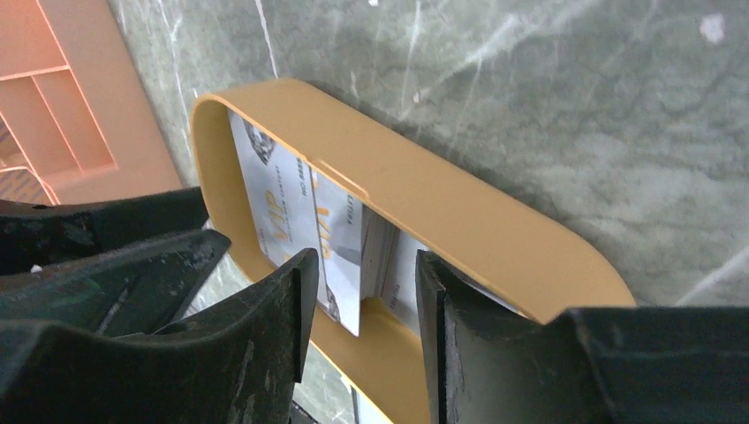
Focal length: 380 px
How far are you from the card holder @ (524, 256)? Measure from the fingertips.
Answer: The fingertips are 0.066 metres from the card holder @ (524, 256).
